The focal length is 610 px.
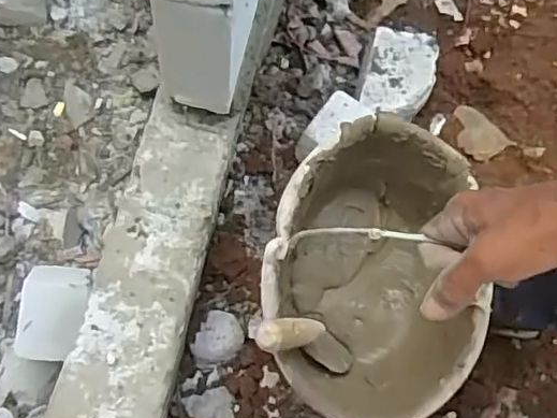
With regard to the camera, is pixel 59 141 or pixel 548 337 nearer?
pixel 548 337

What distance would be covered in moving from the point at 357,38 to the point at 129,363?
82.5 centimetres

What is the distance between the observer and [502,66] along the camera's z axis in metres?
1.255

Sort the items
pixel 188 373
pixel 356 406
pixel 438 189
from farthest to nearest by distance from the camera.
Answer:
pixel 188 373, pixel 438 189, pixel 356 406

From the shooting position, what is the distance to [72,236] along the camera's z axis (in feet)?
3.740

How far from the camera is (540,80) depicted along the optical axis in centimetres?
123.4

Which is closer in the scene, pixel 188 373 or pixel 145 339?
pixel 145 339

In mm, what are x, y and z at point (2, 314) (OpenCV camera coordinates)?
(-491, 187, 1079)

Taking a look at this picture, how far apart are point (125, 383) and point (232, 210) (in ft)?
1.198

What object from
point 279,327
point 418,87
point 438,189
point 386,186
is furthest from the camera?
point 418,87

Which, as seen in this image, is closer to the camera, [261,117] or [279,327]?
[279,327]

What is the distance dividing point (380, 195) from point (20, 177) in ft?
2.434

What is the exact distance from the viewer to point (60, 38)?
134.7 centimetres

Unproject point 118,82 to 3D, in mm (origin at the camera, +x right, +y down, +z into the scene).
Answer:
(-348, -275, 1326)

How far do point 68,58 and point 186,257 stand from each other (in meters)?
0.714

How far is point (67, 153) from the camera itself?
123.6 centimetres

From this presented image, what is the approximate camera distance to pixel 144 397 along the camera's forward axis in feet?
2.456

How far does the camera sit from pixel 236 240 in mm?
1016

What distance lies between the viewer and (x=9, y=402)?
1020 mm

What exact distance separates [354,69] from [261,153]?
0.295 meters

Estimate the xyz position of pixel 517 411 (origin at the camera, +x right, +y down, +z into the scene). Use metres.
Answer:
(0.366, 0.309, 0.948)

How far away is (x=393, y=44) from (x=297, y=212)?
549mm

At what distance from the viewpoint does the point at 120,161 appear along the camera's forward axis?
4.100ft
